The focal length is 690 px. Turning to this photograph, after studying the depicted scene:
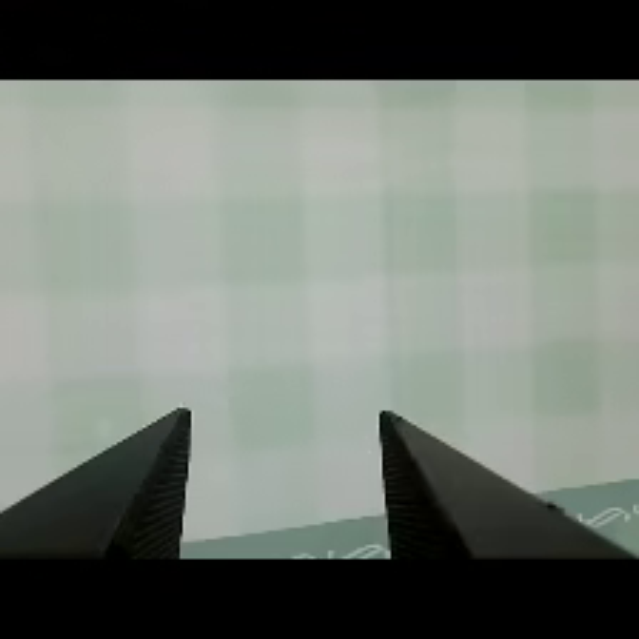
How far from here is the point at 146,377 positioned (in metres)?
0.303

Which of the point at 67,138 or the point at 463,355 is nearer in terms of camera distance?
the point at 67,138

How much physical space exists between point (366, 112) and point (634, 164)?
0.151 m

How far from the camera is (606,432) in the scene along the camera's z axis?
366 millimetres

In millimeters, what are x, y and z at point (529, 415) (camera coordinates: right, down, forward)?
(119, 44, 353)

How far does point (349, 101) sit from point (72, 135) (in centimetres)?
12.6

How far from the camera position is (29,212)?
0.945 ft

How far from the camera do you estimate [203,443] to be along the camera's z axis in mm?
311

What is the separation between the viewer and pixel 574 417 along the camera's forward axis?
1.182 ft

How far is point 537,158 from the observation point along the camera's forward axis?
1.136 ft

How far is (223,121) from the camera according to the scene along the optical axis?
30.6 centimetres

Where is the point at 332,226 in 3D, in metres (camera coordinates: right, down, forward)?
(0.016, -0.049, 0.321)

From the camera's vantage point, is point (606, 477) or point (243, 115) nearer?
point (243, 115)

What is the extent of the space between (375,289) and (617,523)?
0.190m

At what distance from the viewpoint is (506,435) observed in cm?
35.1

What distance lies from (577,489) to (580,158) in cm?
17.4

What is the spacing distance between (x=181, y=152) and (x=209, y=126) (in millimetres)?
17

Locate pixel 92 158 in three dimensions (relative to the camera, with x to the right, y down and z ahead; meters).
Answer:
(-0.088, -0.074, 0.293)

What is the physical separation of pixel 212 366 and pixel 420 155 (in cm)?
14.2

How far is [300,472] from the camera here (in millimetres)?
324
